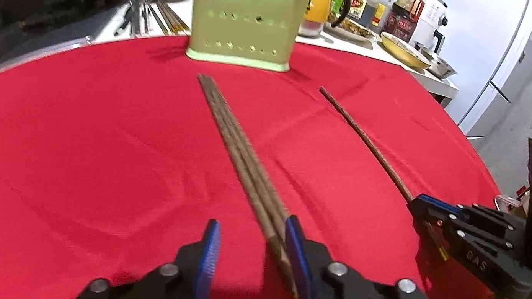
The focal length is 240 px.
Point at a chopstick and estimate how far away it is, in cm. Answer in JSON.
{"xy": [265, 201], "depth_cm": 16.4}
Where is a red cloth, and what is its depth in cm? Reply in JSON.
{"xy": [89, 162], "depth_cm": 15.7}
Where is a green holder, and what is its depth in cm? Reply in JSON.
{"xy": [248, 13], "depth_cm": 23.2}
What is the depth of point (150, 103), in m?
0.210
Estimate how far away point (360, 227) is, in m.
0.170
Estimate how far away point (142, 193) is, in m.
0.152
